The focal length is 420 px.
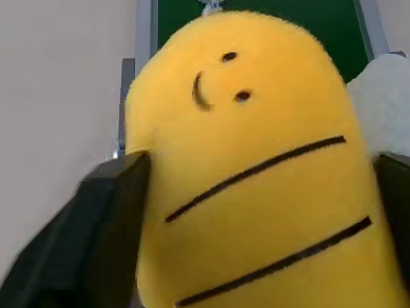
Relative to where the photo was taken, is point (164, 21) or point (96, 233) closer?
point (96, 233)

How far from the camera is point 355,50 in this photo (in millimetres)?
151

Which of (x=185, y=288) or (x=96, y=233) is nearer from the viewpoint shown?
(x=96, y=233)

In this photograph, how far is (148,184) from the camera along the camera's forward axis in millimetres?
101

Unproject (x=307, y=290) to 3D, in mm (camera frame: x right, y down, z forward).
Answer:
(20, 27, 83)

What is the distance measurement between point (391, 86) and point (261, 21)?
0.128 ft

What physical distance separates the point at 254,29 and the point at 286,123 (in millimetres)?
27

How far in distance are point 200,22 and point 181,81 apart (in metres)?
0.018

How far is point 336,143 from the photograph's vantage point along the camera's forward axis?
0.091m

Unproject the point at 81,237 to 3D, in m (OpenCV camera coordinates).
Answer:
(-0.019, 0.013, 0.067)

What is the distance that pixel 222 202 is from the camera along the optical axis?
8.8cm

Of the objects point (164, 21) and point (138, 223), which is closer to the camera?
point (138, 223)

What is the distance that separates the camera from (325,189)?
0.286 feet

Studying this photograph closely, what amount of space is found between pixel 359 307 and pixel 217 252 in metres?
0.031

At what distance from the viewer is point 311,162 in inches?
3.47

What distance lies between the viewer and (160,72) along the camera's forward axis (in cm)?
10.8

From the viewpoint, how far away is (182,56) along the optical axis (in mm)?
106

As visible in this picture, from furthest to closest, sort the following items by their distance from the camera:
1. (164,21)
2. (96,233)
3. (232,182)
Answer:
(164,21)
(232,182)
(96,233)

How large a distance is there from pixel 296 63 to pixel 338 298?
5.3cm

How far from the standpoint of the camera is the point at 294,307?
8.3 cm

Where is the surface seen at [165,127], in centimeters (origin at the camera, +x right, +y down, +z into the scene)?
(-0.9, -0.7, 10.2)

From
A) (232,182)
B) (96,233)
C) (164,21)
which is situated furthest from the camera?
(164,21)
